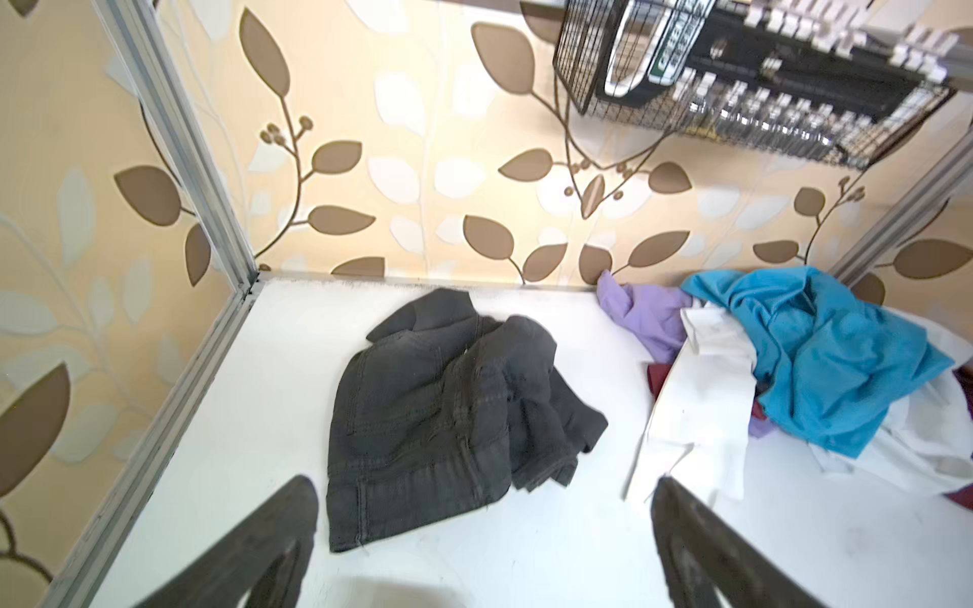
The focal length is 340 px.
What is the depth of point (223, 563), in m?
0.06
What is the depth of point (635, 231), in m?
0.63
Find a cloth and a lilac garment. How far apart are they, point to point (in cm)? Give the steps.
Cloth: at (461, 414), depth ≈ 35.8 cm
Lilac garment: at (640, 307), depth ≈ 62.6 cm
Gap in the image plane ≈ 32.7 cm
Depth gap = 62.6 - 35.8 = 26.8 cm
Straight-line distance = √(gap in the image plane² + depth gap²) = √(32.7² + 26.8²) = 42.3 cm
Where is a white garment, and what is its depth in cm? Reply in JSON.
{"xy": [694, 438], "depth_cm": 47.4}
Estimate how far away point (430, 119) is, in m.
0.47
